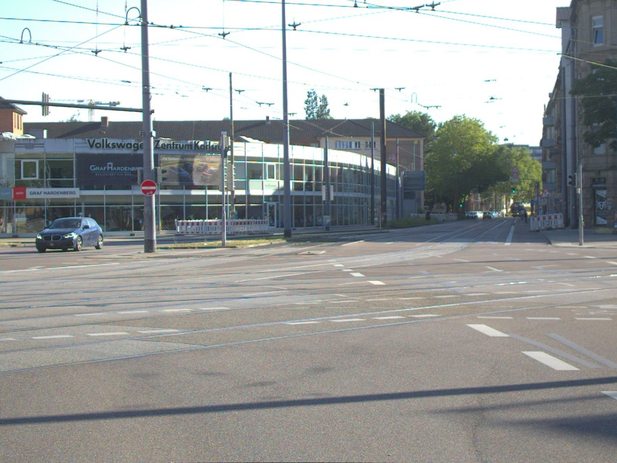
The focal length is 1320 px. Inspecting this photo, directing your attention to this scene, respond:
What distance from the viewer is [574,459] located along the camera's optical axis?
8.73 m

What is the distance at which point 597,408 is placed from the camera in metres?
11.0

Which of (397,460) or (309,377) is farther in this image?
(309,377)

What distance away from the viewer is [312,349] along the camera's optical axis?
48.8 feet

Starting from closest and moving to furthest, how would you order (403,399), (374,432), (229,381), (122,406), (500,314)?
(374,432) < (122,406) < (403,399) < (229,381) < (500,314)

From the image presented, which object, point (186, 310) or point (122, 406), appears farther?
point (186, 310)

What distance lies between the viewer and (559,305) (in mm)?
20835

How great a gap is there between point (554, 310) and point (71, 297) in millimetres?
8898

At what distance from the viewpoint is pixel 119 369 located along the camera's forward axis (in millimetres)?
12870

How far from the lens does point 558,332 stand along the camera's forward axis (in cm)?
1692

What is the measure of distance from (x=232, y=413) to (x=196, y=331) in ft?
21.9

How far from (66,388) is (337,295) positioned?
12542mm

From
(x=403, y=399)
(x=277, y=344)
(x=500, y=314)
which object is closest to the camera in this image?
(x=403, y=399)

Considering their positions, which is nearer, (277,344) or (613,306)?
(277,344)

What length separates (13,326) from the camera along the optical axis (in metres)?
17.8

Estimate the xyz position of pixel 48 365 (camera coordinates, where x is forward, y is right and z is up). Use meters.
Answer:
(13.10, -2.59, -1.32)

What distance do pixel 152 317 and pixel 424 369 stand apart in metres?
6.84

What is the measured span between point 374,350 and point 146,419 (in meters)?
5.01

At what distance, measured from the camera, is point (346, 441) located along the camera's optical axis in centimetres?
922

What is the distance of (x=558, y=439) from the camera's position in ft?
31.0

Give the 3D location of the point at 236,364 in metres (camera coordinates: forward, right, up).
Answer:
(13.37, -0.73, -1.34)

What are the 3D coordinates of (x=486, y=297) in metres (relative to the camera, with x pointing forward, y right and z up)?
(22.89, 3.08, -1.13)

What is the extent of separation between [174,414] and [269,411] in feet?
2.62
